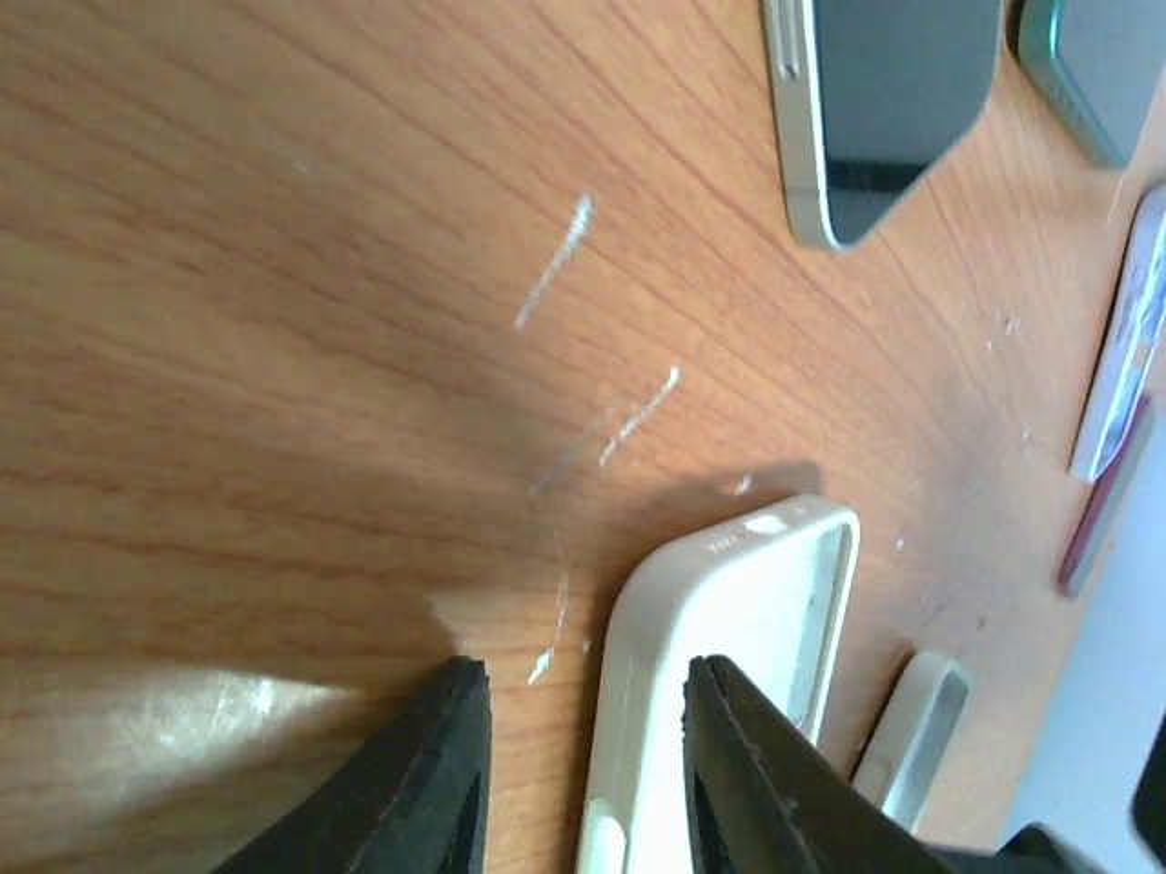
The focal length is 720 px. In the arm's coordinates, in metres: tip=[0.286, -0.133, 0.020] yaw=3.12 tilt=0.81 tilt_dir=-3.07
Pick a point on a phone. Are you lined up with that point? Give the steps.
Phone: at (880, 82)
Going straight down, the gripper lands at: (522, 657)
Gap right in the image ~ 0.074 m
Gap up in the image ~ 0.080 m
Image right, in the arm's axes = (cos(yaw), sin(yaw)) = (cos(3.12), sin(3.12)) = (-1.000, 0.022)
Image up, in the arm's axes = (-sin(yaw), cos(yaw)) = (-0.022, -1.000)
Move = gap right * image right + gap up * image up = 0.074 * (-1.000, 0.022) + 0.080 * (-0.022, -1.000) = (-0.076, -0.078) m
New position = tip + move = (0.286, -0.133) + (-0.076, -0.078) = (0.210, -0.211) m
Distance to move = sqrt((-0.076)**2 + (-0.078)**2) = 0.109 m
Lined up (within 0.02 m)? 0.109 >= 0.02, so no
